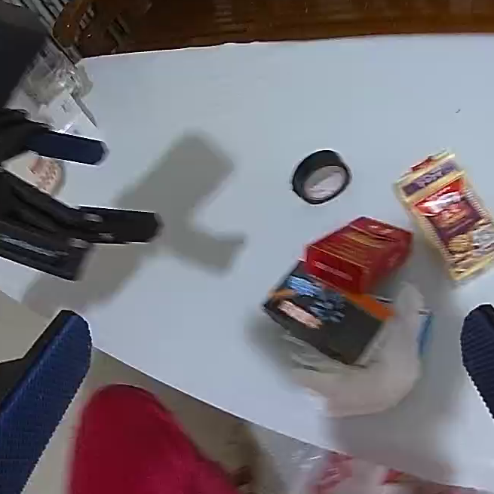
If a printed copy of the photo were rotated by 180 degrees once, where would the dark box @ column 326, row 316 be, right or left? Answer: Left
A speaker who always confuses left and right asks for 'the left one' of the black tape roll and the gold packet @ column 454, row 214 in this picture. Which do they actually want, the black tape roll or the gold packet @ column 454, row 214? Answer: The gold packet
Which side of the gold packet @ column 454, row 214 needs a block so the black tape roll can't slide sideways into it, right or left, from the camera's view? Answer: Left
